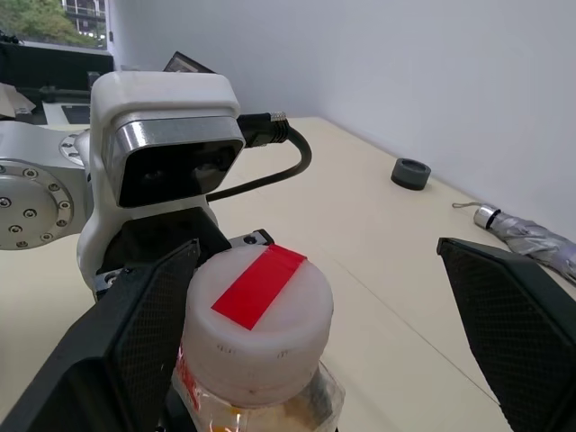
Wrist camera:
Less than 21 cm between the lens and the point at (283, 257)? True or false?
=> true
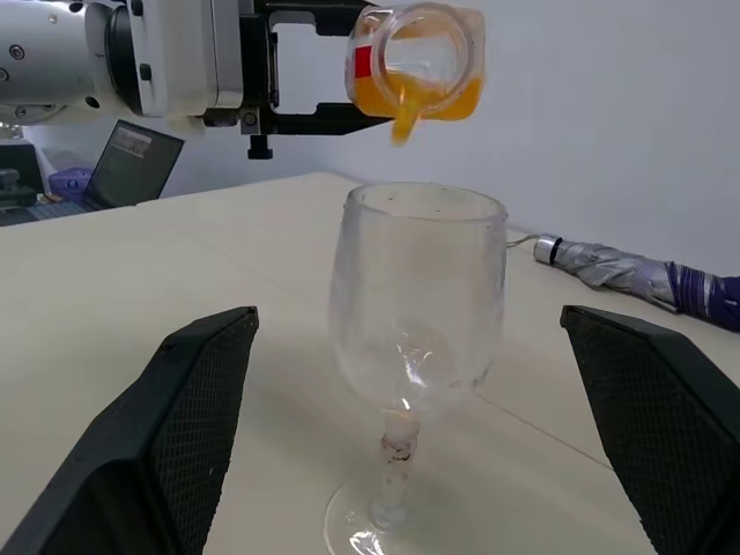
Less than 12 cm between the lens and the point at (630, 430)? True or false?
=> true
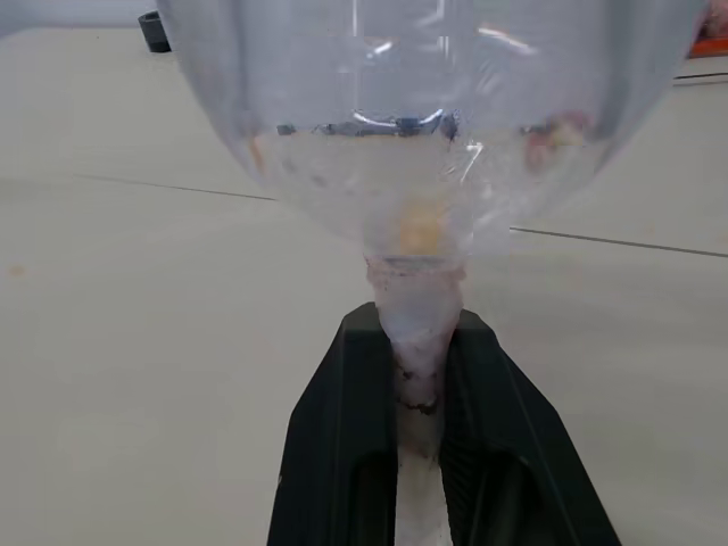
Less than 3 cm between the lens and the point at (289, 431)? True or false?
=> false
